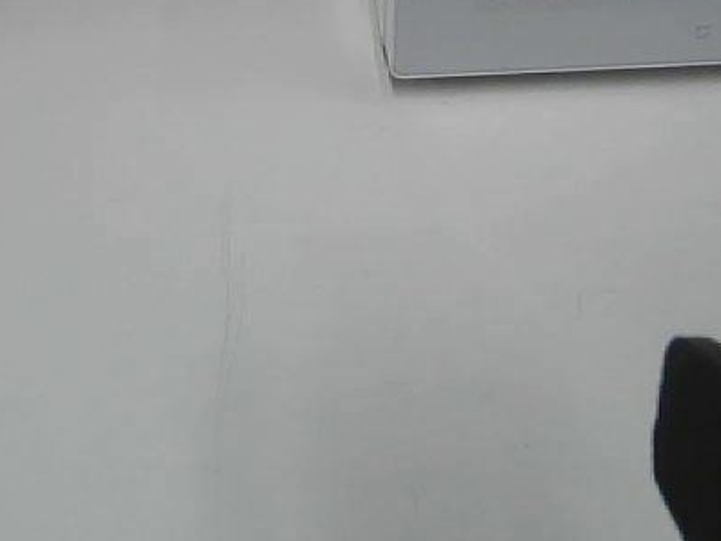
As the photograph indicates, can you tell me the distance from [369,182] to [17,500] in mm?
238

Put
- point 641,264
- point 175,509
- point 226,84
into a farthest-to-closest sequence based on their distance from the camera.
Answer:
point 226,84, point 641,264, point 175,509

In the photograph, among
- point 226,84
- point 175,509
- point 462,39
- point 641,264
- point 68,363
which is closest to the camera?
point 175,509

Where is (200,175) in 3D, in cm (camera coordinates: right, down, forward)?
(-9.1, -5.4, 50.1)

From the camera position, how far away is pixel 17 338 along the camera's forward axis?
434mm

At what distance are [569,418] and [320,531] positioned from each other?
0.394 feet

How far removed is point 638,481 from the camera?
1.285ft

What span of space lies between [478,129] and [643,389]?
0.588ft

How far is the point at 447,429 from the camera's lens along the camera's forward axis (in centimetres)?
40.6

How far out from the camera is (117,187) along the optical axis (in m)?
0.49

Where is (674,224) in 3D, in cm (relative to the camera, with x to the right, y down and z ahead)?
(16.2, -2.5, 47.7)

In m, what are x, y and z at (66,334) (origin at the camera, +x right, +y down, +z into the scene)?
(-0.144, 0.031, 0.435)

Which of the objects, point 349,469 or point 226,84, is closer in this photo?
point 349,469

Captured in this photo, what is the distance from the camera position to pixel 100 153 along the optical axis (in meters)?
0.51

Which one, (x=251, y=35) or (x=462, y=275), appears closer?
(x=462, y=275)

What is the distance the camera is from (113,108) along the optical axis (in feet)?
1.76

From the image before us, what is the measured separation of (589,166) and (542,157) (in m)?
0.03

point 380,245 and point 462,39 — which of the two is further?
point 462,39

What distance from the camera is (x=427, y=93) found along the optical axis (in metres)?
0.54

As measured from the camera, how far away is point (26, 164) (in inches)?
19.95

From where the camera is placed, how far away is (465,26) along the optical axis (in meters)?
0.50

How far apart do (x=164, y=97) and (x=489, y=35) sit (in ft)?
0.65

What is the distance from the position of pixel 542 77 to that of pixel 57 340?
1.053 ft
